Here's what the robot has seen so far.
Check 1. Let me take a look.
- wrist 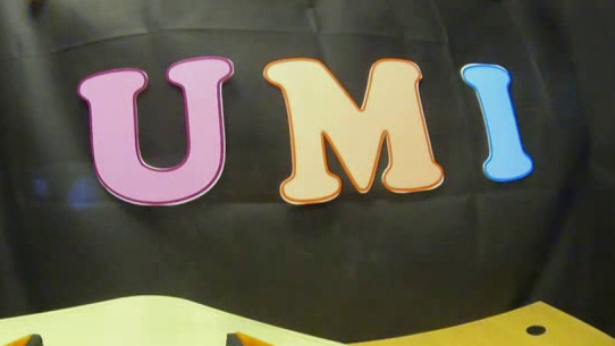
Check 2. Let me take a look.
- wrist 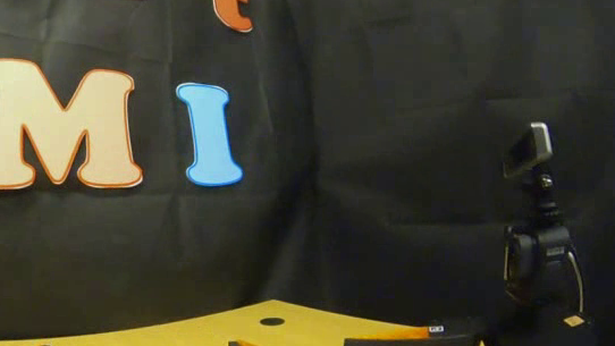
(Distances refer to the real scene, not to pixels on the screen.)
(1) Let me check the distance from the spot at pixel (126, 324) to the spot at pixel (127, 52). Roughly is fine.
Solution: 0.67 meters.
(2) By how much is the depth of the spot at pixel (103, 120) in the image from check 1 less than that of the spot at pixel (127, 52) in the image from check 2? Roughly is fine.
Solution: 0.14 meters.
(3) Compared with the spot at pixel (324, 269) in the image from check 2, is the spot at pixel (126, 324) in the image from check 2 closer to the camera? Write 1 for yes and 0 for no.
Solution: 1
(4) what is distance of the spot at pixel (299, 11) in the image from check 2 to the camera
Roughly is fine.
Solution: 1.18 meters.
